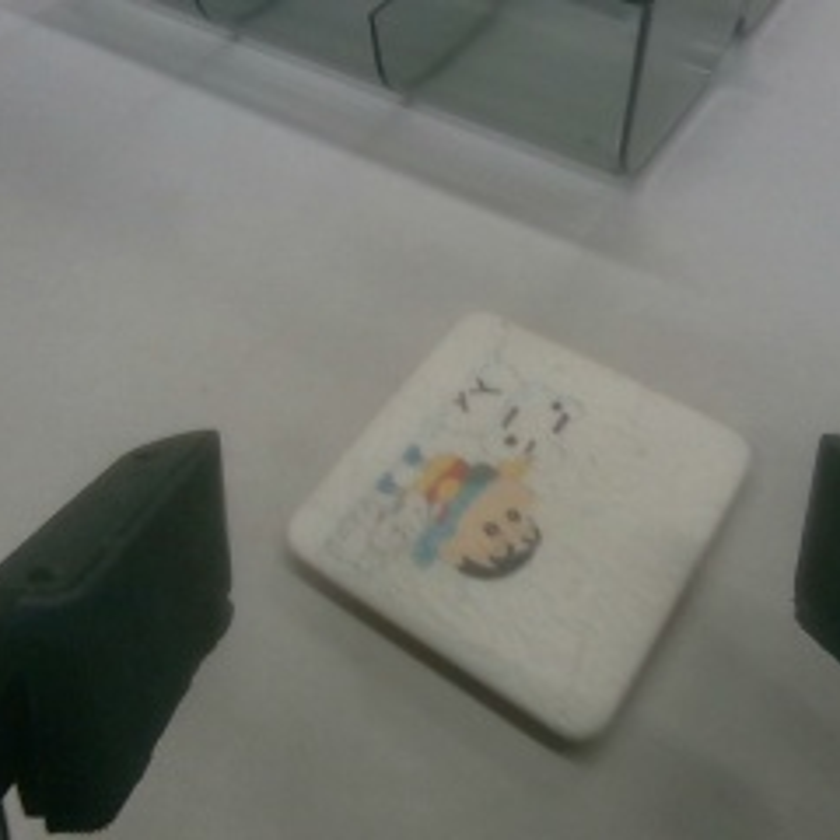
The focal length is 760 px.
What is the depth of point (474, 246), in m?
0.16
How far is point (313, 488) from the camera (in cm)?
13.6
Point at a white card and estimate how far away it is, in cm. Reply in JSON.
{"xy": [509, 519], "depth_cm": 12.6}
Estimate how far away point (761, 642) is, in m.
0.12
